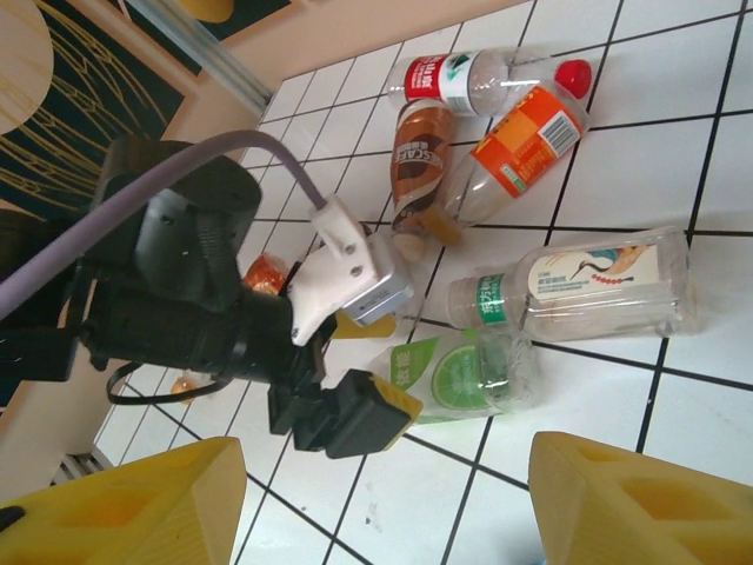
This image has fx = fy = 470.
**Question:** Which of the two, the squarish bird-labelled bottle near (577, 288) or the brown-labelled bottle near (418, 159), is farther from the gripper's fingertips right now?
**Answer:** The brown-labelled bottle

**Question:** Which is closer to the gripper's fingertips, the orange-labelled bottle near (518, 147) or the red-capped bottle near (482, 77)?
**Answer:** The orange-labelled bottle

